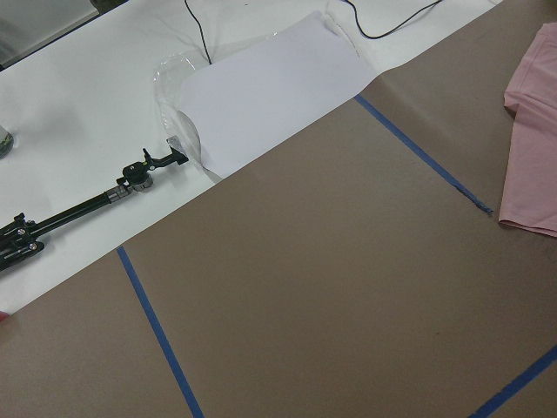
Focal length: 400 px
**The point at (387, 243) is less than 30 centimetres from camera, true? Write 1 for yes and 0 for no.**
0

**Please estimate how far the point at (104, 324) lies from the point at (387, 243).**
About 36.2 centimetres, straight-line.

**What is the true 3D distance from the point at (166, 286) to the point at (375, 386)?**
I'd say 27.3 centimetres.

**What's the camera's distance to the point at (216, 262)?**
The camera is 51.6 centimetres from the point at (216, 262).

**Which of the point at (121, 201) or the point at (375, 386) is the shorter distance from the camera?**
The point at (375, 386), I think.

